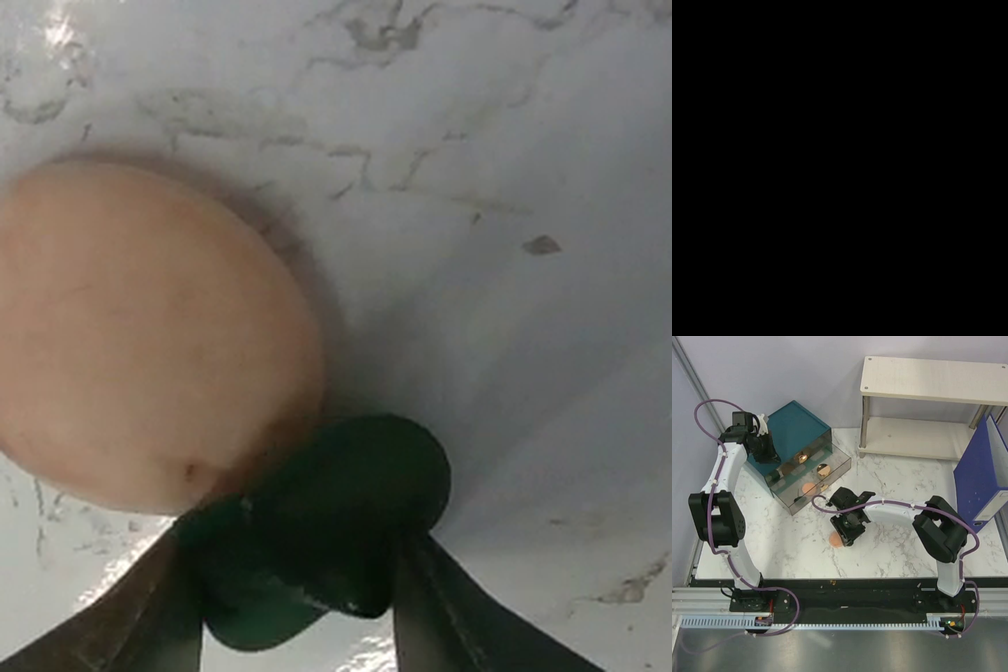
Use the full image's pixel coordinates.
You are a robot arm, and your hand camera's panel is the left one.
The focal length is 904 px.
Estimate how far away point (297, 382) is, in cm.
12.5
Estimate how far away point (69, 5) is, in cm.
11.1
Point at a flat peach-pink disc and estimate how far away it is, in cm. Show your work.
Pixel: (125, 360)
Edge pixels: (8, 184), (241, 484)
Apparent span = √((241 - 8)² + (484 - 184)²) = 380 px
True span ≈ 5.2 cm
Depth = focal length × true span / apparent span = 904 × 5.2 / 380 = 12.4 cm
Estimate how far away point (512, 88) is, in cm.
10.6
